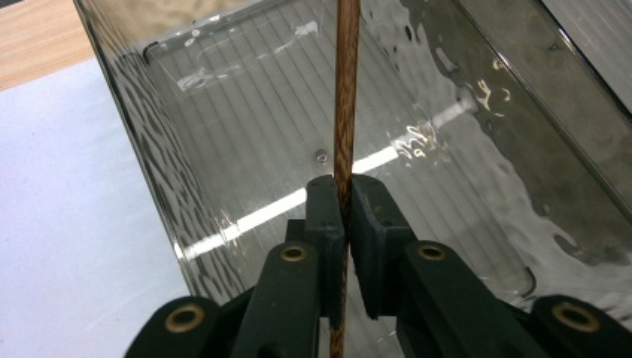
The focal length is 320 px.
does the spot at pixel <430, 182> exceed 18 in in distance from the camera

no

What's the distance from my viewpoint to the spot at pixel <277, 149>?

The depth is 8.0 in.

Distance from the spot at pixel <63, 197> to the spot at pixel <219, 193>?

It comes to 3.8 in.

